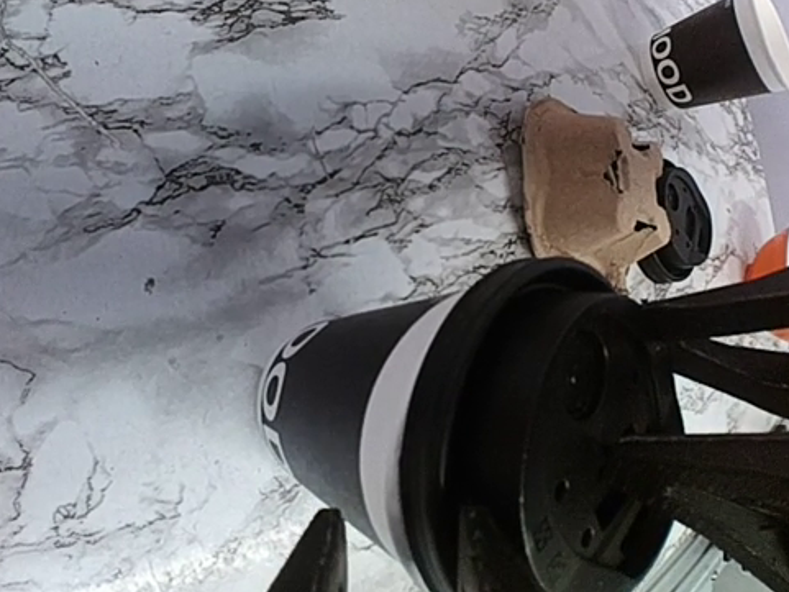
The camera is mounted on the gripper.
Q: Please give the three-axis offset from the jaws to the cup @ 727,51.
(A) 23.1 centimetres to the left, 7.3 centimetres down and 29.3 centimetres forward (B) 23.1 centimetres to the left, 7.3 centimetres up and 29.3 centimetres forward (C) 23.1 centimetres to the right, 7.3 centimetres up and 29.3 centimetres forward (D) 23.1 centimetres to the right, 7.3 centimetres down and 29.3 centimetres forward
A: (C)
